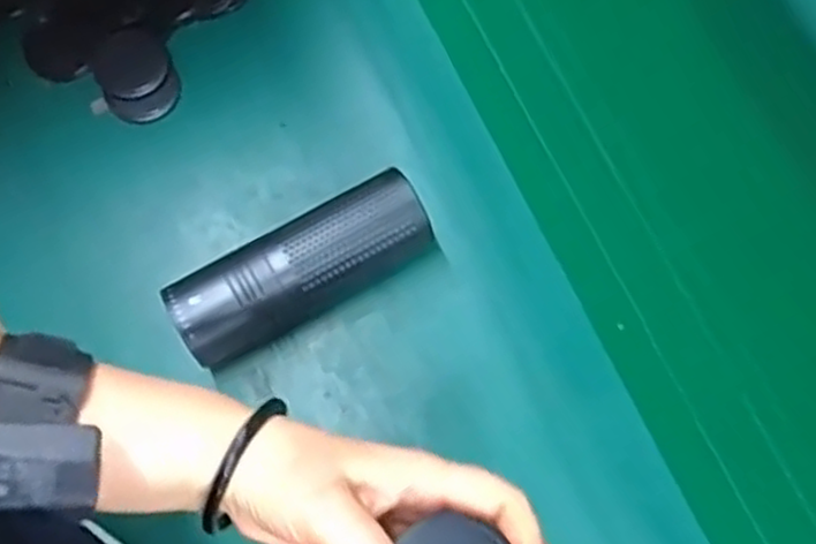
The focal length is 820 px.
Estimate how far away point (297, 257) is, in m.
0.489
